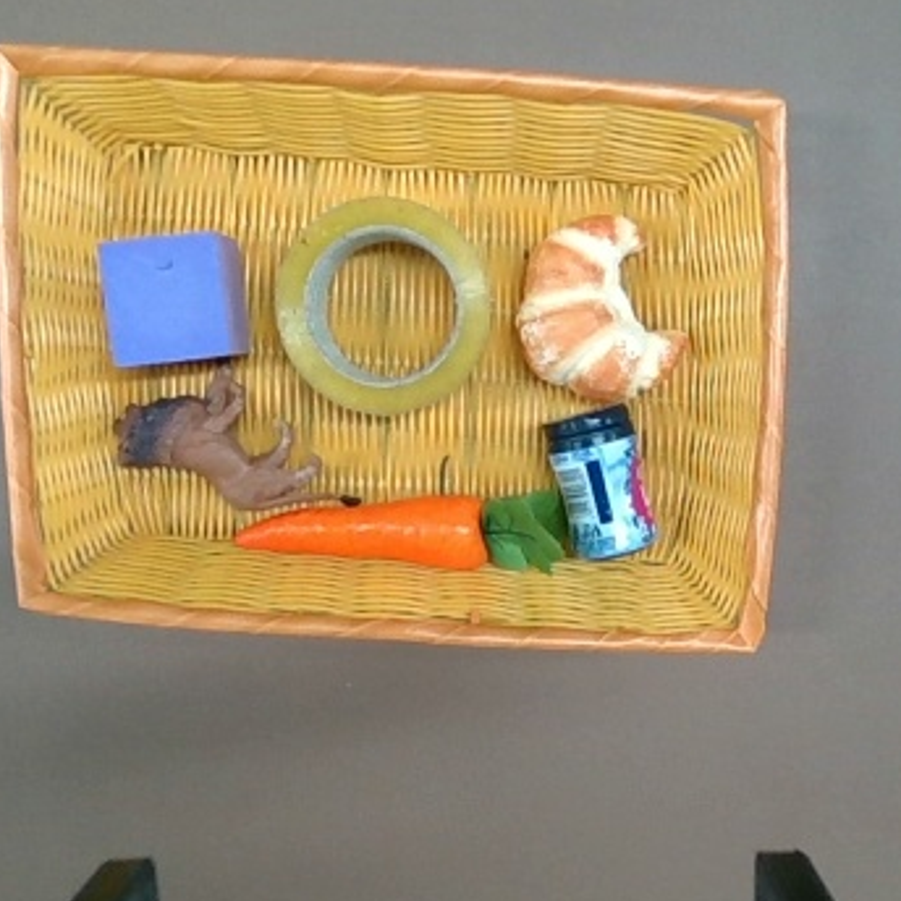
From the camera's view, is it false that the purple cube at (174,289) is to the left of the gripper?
no

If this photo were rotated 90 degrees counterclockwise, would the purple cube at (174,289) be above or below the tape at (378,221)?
below

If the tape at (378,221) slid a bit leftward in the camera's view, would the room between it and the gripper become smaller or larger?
larger

